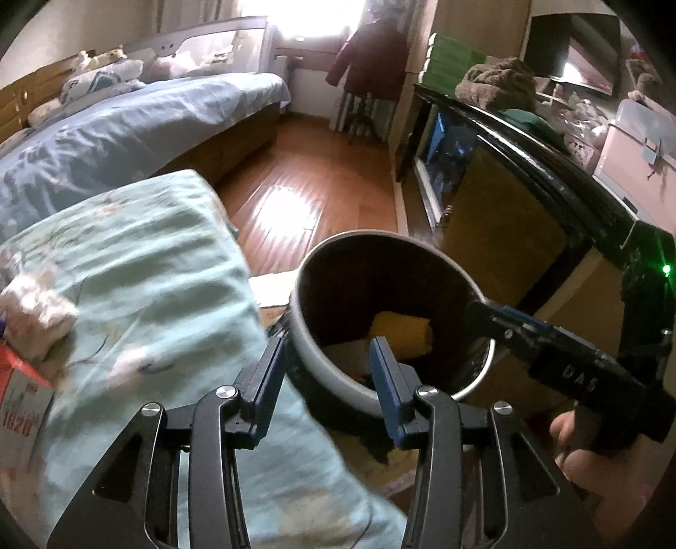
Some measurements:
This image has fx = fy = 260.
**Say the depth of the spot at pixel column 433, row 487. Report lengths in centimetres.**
~4.1 cm

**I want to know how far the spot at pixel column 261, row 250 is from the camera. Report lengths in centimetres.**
~92.0 cm

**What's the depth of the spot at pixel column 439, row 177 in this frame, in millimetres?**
~761 mm

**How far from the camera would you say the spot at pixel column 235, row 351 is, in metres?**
~0.151 m

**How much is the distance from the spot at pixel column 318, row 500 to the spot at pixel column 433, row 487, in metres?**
~0.094 m

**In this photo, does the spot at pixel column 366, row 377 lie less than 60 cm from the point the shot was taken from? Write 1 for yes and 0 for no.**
1

